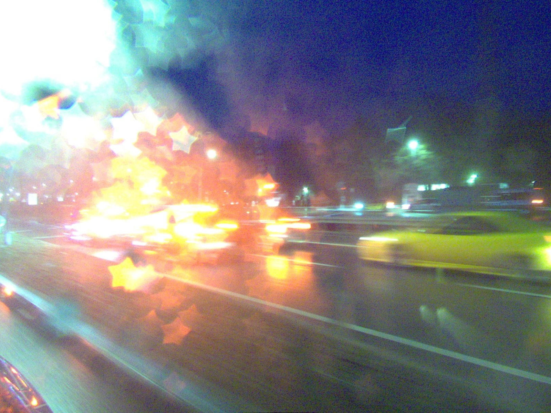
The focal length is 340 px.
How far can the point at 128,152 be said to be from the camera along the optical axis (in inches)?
1006

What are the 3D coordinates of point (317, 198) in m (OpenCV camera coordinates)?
(7.65, -1.45, 61.75)

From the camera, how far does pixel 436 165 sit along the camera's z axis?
44.7m

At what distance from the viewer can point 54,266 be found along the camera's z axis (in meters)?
8.24

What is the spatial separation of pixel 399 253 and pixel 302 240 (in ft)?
14.7

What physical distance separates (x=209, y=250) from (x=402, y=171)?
160ft

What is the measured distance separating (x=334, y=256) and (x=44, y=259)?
7.78m

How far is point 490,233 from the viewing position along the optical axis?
6.45m

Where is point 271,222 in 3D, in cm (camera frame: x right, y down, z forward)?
(-12, 51, 1129)

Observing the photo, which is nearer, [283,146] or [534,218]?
[534,218]

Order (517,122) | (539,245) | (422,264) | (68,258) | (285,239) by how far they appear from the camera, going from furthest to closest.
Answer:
(517,122) → (285,239) → (68,258) → (422,264) → (539,245)

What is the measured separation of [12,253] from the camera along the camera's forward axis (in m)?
10.7

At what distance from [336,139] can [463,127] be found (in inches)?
846

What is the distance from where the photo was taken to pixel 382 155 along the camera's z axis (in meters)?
50.1

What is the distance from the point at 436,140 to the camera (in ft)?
150

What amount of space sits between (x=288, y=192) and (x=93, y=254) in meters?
13.7

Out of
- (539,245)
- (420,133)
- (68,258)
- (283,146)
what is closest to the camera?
(539,245)

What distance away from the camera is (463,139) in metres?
44.0

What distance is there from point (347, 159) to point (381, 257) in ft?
183

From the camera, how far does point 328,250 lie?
10.9 meters

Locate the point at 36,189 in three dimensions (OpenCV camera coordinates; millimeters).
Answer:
(-43993, -3101, 64519)

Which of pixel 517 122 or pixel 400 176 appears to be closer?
pixel 517 122
